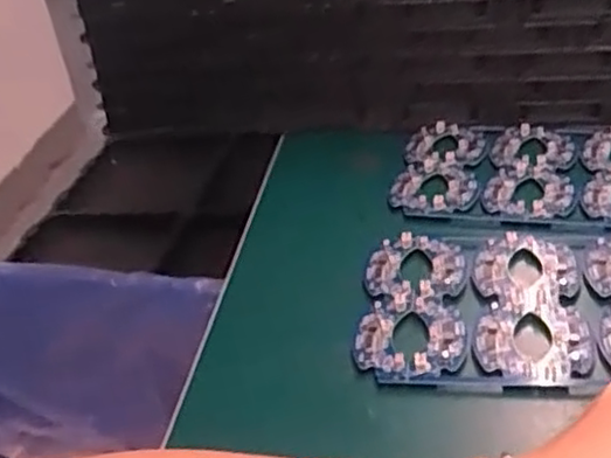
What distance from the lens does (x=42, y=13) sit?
2145 millimetres

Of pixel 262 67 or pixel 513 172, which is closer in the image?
pixel 513 172

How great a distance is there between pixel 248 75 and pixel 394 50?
135mm

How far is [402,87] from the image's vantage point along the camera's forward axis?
652 mm

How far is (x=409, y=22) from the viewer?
623 mm

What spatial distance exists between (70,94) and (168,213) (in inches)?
41.64

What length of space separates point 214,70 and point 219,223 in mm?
665

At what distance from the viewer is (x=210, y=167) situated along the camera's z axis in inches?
52.58

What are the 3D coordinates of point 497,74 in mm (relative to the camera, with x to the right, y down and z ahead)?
(158, -128, 639)

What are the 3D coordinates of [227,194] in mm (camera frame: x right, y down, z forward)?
(-132, -58, 1326)

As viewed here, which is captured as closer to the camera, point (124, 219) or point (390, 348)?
point (390, 348)

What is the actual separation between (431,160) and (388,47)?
0.099m

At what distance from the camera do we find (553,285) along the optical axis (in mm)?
479

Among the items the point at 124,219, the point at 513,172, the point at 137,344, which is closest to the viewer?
the point at 513,172

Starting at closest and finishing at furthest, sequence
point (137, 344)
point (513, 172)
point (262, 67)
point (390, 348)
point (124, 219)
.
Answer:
point (390, 348)
point (513, 172)
point (262, 67)
point (137, 344)
point (124, 219)

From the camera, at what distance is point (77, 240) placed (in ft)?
4.635

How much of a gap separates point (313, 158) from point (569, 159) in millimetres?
211

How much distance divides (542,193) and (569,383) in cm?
18.8

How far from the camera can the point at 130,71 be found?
2.338 ft

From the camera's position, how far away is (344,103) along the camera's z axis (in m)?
0.672

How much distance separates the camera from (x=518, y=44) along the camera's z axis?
0.625 metres

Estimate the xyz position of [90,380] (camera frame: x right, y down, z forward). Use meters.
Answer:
(-0.245, 0.173, 0.903)
